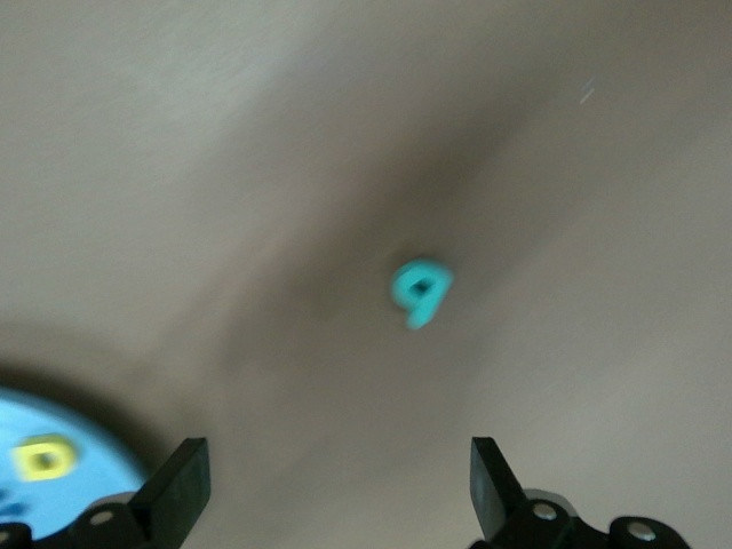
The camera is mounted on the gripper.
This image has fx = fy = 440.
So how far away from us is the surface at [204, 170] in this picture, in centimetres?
Approximately 20.0 centimetres.
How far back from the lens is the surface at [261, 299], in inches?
Approximately 8.9 inches.
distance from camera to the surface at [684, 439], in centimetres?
Approximately 30.4 centimetres.
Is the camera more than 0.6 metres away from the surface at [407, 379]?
Nope.
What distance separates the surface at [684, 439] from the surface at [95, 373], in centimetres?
Approximately 37.4 centimetres.
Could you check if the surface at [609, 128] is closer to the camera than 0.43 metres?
Yep.
